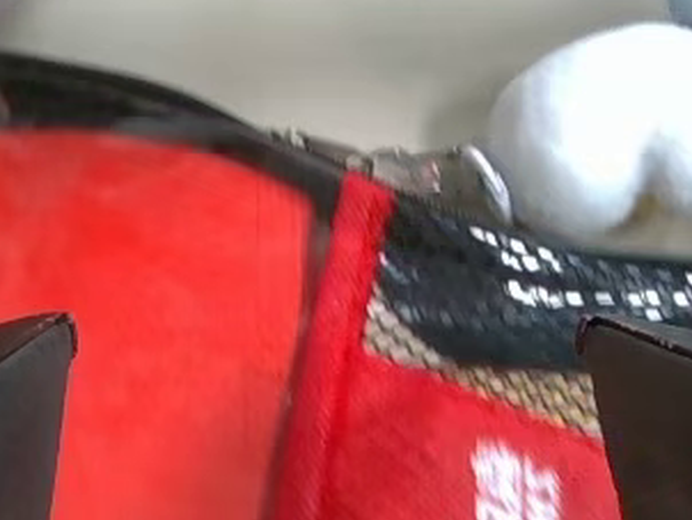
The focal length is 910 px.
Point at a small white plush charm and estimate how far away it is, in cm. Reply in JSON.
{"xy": [651, 108], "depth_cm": 21.7}
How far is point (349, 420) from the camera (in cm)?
16.9
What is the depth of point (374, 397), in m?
0.17
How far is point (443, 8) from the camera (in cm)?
30.4
